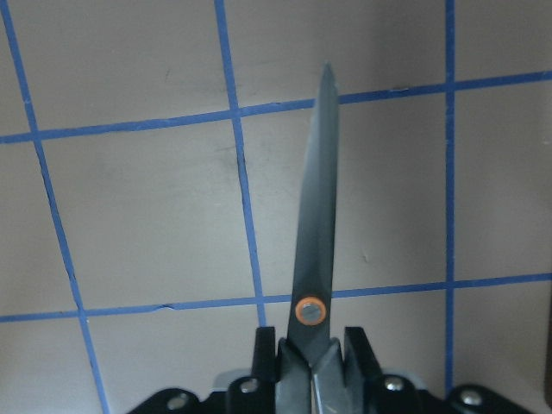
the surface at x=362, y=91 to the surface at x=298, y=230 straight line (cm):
34.6
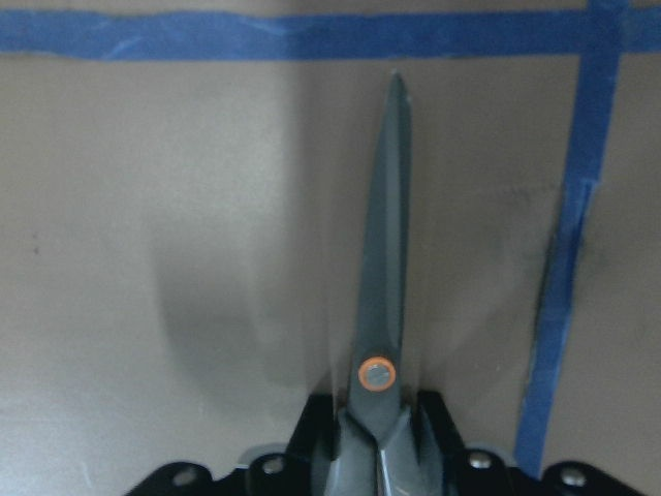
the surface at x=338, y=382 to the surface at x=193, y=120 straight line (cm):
8.8
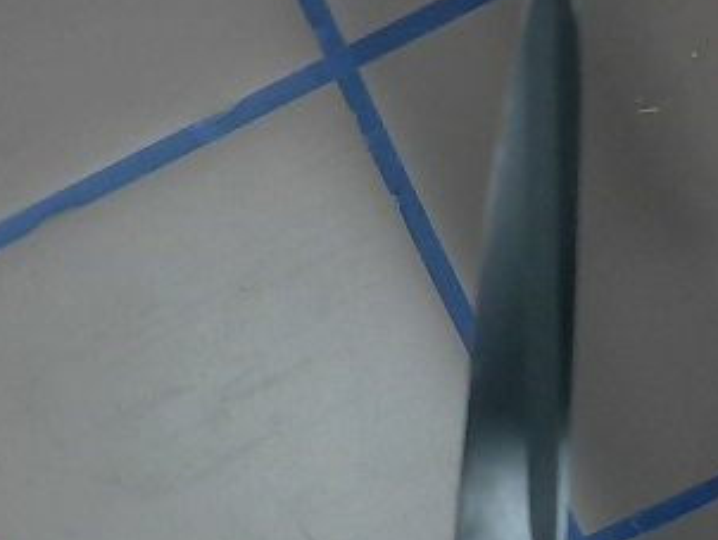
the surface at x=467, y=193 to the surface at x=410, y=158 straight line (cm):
2.8
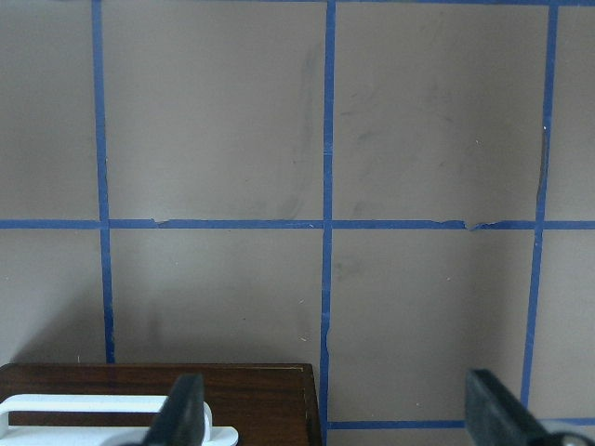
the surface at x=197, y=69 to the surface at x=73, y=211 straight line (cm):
20.4
